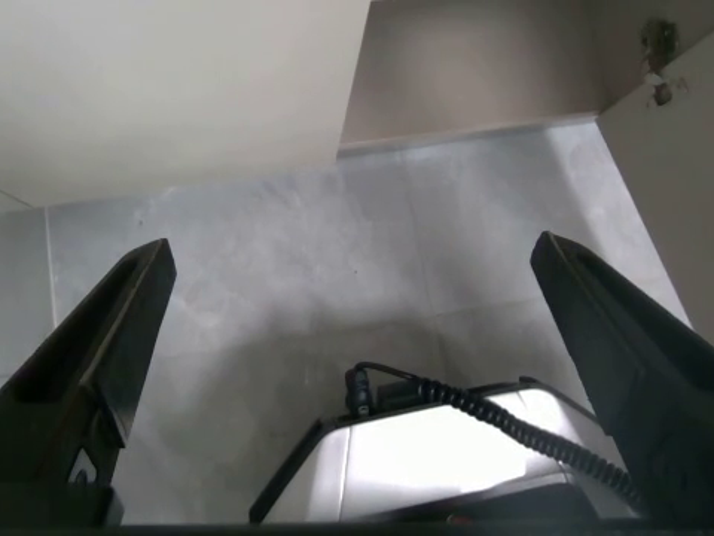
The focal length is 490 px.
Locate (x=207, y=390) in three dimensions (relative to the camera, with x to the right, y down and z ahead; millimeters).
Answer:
(-215, 175, 675)

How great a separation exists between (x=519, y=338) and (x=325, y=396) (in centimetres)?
30.3

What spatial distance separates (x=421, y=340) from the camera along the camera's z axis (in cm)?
72.1

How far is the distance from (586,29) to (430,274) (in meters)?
0.400

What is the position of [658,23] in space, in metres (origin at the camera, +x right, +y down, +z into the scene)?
(0.348, -0.284, 0.589)

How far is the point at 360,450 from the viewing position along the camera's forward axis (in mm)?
460

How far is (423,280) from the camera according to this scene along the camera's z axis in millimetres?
737

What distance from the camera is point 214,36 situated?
0.336 m

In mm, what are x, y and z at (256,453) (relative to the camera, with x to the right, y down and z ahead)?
(-144, 263, 674)

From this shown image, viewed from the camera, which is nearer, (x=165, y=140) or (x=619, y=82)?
(x=165, y=140)

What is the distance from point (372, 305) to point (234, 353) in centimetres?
21.3

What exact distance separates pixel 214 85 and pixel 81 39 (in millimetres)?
113

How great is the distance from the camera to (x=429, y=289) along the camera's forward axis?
2.416ft

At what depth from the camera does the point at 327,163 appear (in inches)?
25.29

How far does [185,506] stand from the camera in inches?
25.77

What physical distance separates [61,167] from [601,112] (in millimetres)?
695

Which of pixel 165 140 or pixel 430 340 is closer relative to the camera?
pixel 165 140

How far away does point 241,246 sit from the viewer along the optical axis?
701mm

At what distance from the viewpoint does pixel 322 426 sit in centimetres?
48.2

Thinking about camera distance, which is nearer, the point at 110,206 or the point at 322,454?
the point at 322,454

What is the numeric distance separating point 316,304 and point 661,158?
487 mm
